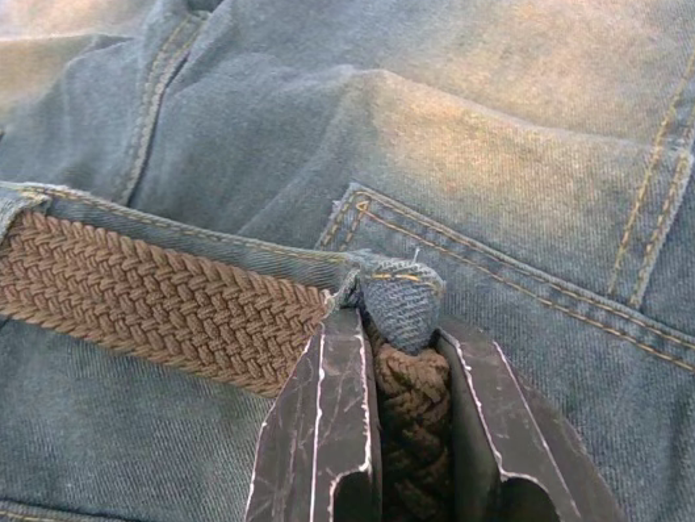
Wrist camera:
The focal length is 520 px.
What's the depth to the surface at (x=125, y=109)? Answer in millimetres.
around 206 millimetres
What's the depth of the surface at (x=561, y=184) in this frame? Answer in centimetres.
around 14.8 centimetres
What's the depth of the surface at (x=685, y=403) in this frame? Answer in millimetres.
around 113 millimetres
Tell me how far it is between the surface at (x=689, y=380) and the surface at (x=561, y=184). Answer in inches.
around 2.4 inches
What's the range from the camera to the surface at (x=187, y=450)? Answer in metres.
around 0.124 metres
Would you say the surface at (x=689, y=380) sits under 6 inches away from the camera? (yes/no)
yes
